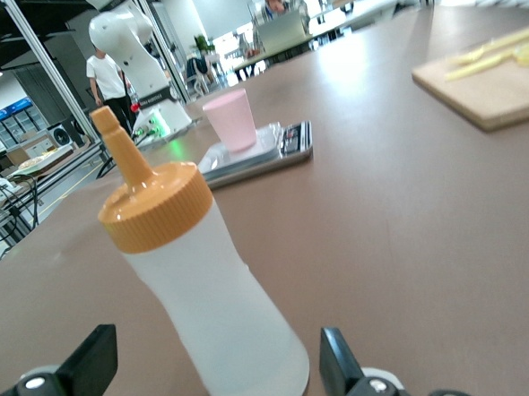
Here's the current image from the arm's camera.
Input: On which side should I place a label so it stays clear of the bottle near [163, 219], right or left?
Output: right
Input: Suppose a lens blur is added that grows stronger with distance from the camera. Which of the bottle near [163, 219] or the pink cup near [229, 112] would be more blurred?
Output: the pink cup
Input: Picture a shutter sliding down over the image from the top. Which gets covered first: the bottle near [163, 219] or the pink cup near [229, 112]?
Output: the pink cup
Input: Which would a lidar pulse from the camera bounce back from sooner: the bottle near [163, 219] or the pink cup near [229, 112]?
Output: the bottle
